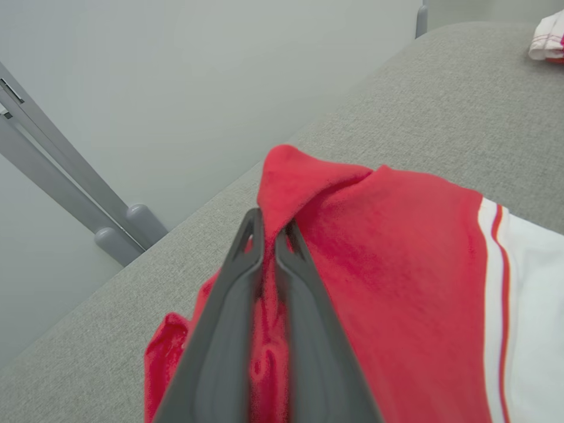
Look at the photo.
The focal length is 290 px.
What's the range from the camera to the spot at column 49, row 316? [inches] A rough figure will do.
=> approximately 20 inches
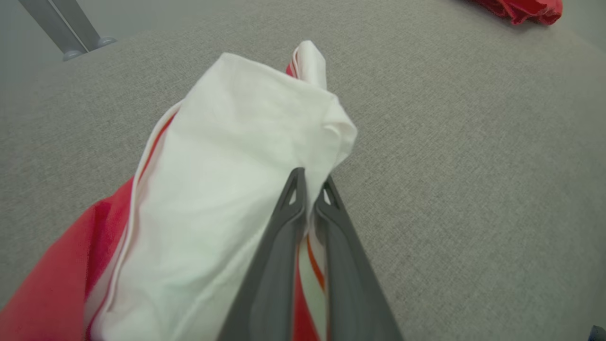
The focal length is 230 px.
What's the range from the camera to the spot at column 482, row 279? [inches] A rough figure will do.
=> approximately 5 inches
